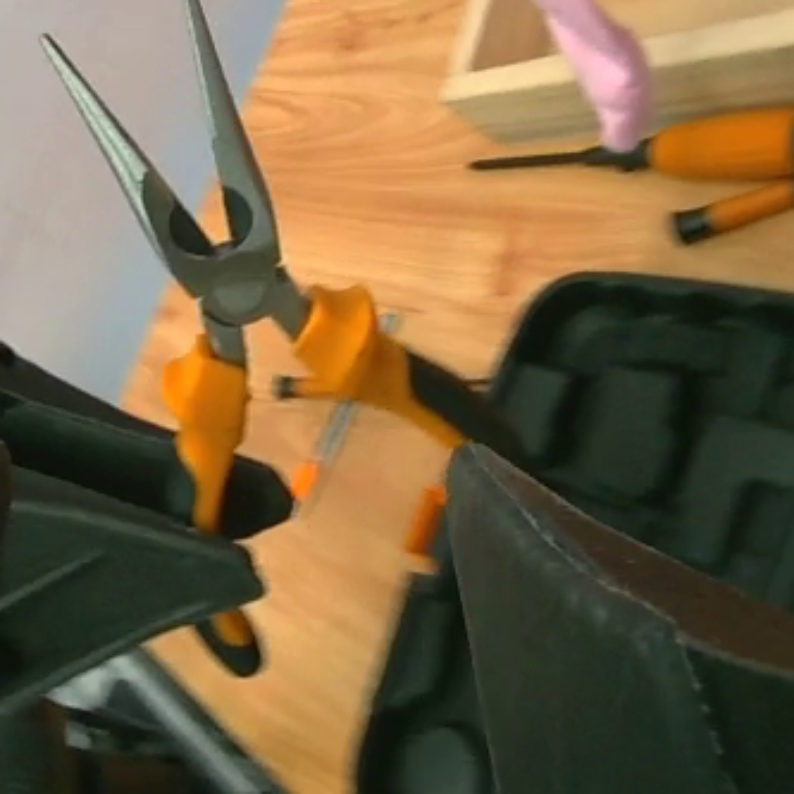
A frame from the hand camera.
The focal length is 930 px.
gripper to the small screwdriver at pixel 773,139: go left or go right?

Right

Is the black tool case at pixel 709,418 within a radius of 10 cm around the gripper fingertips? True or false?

False

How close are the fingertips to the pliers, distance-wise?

4.4 cm

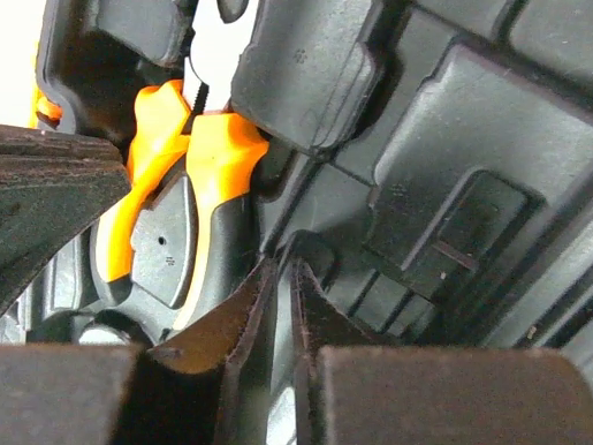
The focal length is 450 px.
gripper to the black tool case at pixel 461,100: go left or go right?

Right

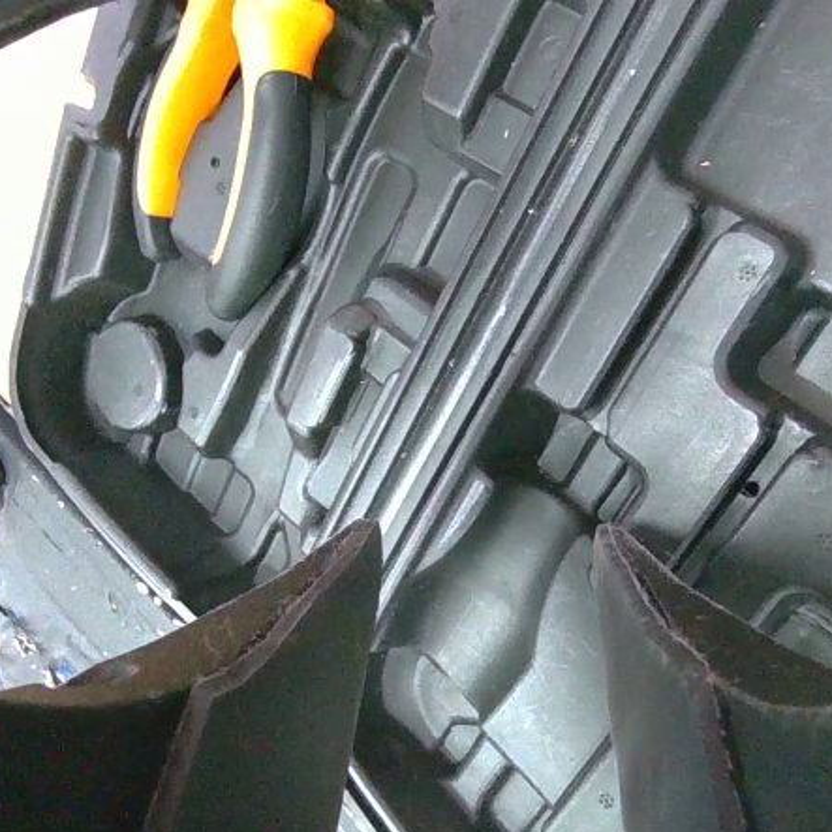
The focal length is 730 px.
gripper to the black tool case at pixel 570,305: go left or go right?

Right

